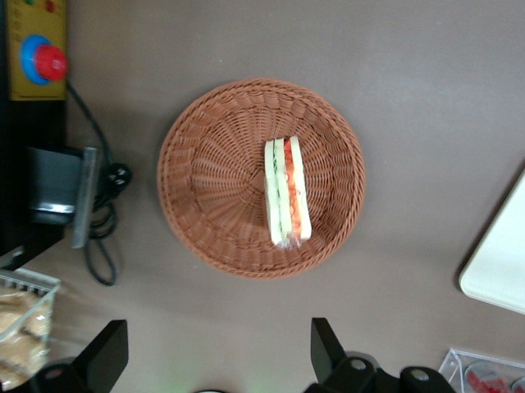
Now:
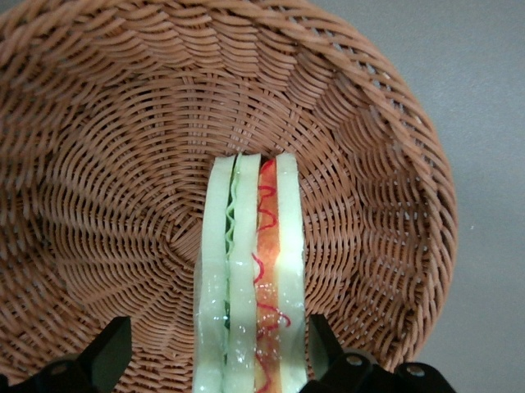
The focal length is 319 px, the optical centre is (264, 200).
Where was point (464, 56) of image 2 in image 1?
[364, 88]
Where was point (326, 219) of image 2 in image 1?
[314, 164]
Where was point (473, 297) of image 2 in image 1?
[394, 198]
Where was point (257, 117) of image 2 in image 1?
[280, 123]
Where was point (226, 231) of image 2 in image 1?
[274, 167]
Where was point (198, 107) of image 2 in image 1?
[256, 122]
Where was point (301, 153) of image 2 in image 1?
[300, 136]
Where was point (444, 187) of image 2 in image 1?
[353, 141]
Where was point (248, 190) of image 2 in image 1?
[280, 151]
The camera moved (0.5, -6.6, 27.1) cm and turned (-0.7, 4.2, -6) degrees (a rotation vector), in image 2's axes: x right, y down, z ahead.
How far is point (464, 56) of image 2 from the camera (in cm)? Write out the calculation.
Same point in image 1: (364, 88)
Lens distortion: small
With the camera's turn undone = (364, 88) rotated by (0.7, -4.2, 6) degrees = (350, 96)
Disparity in x = 350 - 464 = -114 px
Pixels from centre = 350 - 264 = 86 px
Depth = (focal length * move right - pixels from centre * move ahead) / disparity = (319 * 0.5 - 86 * 27.1) / (-114) = (159.5 - 2330.6) / (-114) = -2171.1 / (-114) = 19.0 cm
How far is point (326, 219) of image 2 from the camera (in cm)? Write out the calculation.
Same point in image 1: (314, 164)
Lens distortion: small
With the camera's turn undone = (314, 164) rotated by (0.7, -4.2, 6) degrees = (294, 165)
Disparity in y = 165 - 219 = -54 px
Pixels from centre = 165 - 200 = -35 px
Depth = (focal length * move down - pixels from centre * move ahead) / disparity = (319 * (-6.6) - (-35) * 27.1) / (-54) = (-2105.4 - (-948.5)) / (-54) = -1156.9 / (-54) = 21.4 cm
